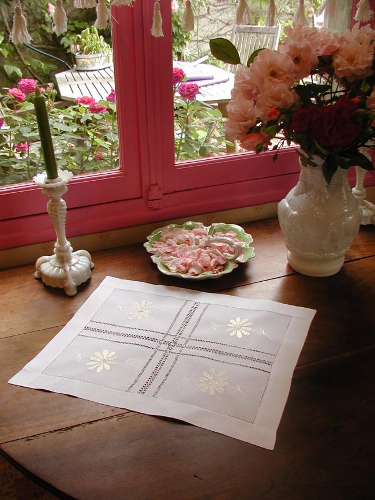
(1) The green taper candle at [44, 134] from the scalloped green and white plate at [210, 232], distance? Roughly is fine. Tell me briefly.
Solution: Best guess: 0.4 meters.
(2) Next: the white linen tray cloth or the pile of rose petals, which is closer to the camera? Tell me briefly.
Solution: Looks like the white linen tray cloth.
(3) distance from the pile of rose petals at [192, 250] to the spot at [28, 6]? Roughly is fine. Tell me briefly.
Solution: It's about 0.6 meters.
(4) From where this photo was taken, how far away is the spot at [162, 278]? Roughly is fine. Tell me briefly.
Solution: Somewhere near 1.6 meters.
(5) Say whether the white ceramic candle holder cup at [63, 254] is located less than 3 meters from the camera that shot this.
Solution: Yes.
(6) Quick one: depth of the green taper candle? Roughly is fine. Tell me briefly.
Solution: The green taper candle sits about 1.4 meters away.
